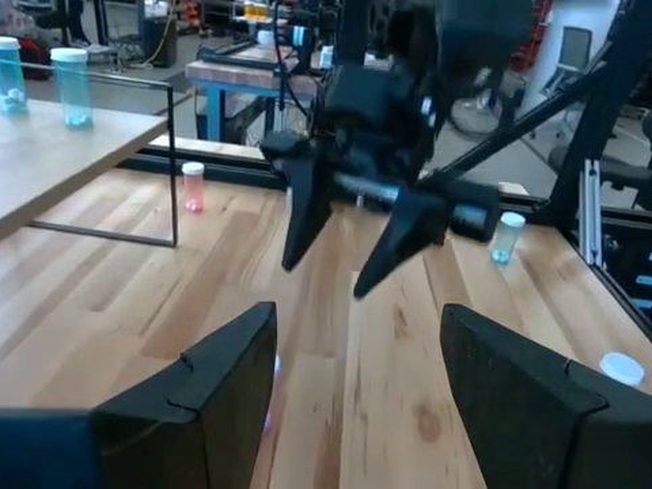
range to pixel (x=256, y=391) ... 0.08 metres
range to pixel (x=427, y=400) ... 0.35 metres
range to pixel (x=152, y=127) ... 0.41 metres
